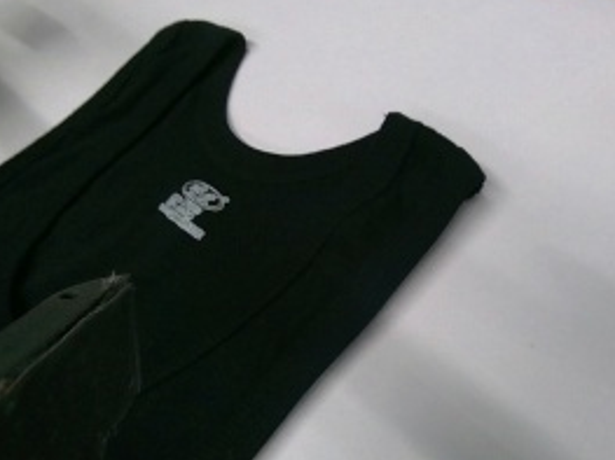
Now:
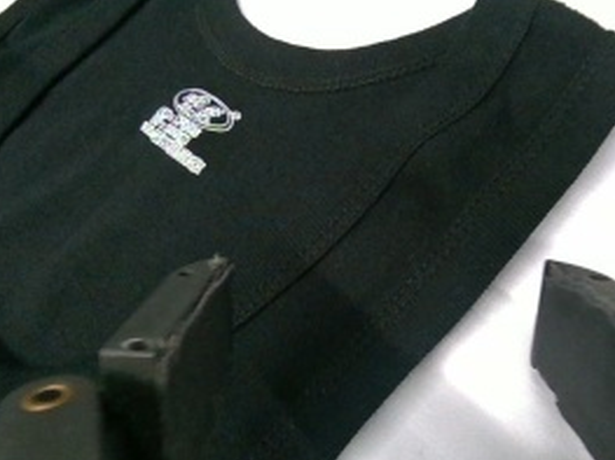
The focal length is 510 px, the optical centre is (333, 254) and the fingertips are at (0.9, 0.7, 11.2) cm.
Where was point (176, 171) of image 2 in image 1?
[184, 238]
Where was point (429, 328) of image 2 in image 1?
[333, 347]
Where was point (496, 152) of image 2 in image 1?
[390, 224]
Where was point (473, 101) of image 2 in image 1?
[377, 191]
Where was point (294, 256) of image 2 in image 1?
[261, 293]
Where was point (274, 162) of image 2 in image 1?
[251, 231]
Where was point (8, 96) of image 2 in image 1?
[63, 185]
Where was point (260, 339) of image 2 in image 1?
[222, 363]
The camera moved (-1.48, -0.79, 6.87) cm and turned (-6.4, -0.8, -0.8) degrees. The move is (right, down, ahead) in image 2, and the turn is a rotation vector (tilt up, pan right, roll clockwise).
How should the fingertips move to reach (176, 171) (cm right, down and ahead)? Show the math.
Match in image 1: (184, 238)
Lens distortion: small
Corrected for the turn = (184, 238) rotated by (6.4, 0.8, 0.8) degrees = (191, 179)
Disparity in x = 191 - 176 = 15 px
Pixels from centre = 191 - 333 = -142 px
Depth = (focal length * move right - pixels from centre * move ahead) / disparity = (510 * (-1.48) - (-142) * 6.87) / 15 = (-754.8 - (-975.54)) / 15 = 220.74 / 15 = 14.7 cm
Right of the camera = (x - centre x) * depth / focal length = (176 - 333) * 14.7 / 510 = -4.5 cm
Down from the camera = (y - centre y) * depth / focal length = (171 - 254) * 14.7 / 510 = -2.4 cm
From the fingertips = (right, down, depth) - fingertips = (-4.5, -2.4, 14.7) - (0.9, 0.7, 11.2) = (-5.4, -3.1, 3.5) cm
Is that point where the fingertips would close? no
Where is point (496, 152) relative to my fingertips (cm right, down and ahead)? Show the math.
Match in image 1: (390, 224)
Lens distortion: small
Corrected for the turn = (390, 224) rotated by (6.4, 0.8, 0.8) degrees = (399, 167)
Disparity in x = 399 - 496 = -97 px
Pixels from centre = 399 - 333 = 66 px
Depth = (focal length * move right - pixels from centre * move ahead) / disparity = (510 * (-1.48) - 66 * 6.87) / (-97) = (-754.8 - 453.42) / (-97) = -1208.22 / (-97) = 12.5 cm
Right of the camera = (x - centre x) * depth / focal length = (496 - 333) * 12.5 / 510 = 4.0 cm
Down from the camera = (y - centre y) * depth / focal length = (152 - 254) * 12.5 / 510 = -2.5 cm
From the fingertips = (right, down, depth) - fingertips = (4.0, -2.5, 12.5) - (0.9, 0.7, 11.2) = (3.1, -3.2, 1.3) cm
Is that point where the fingertips would close? no
